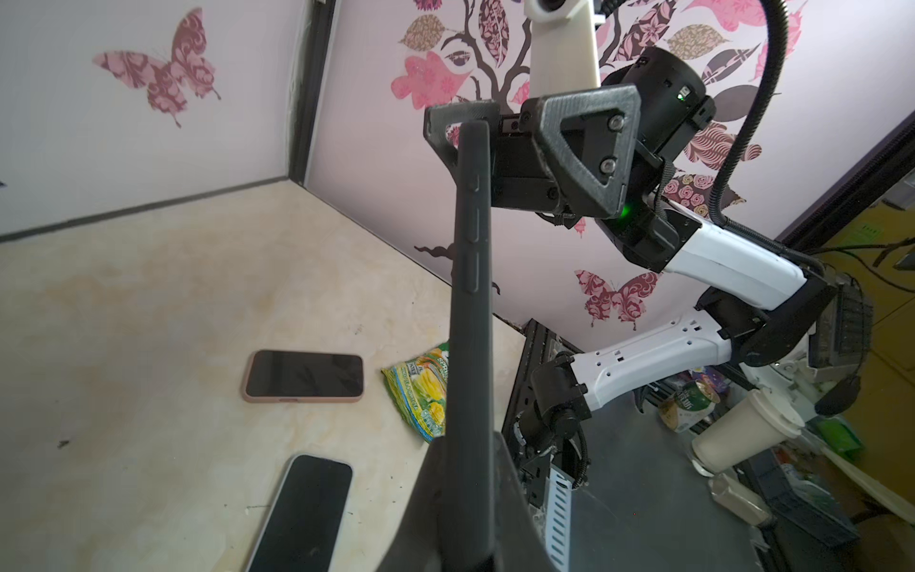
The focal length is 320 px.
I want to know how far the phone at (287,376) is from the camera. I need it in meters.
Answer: 0.436 meters
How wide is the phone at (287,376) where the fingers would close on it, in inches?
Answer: 2.7 inches
